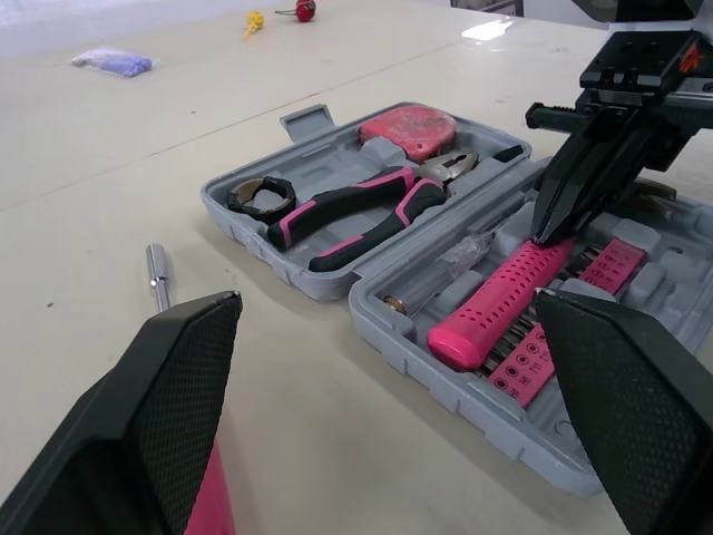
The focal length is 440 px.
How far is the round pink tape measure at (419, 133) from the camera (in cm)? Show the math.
True size ≈ 6.4 cm
Endpoints: (373, 117), (450, 144)
Size in the image = √((450 − 373)² + (144 − 117)²) = 82 px
Depth = focal length × true size ÷ size in the image = 440 × 6.4 ÷ 82 = 34.3 cm
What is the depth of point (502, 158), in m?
0.293
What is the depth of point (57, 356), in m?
0.196
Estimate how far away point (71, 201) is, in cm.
29.8
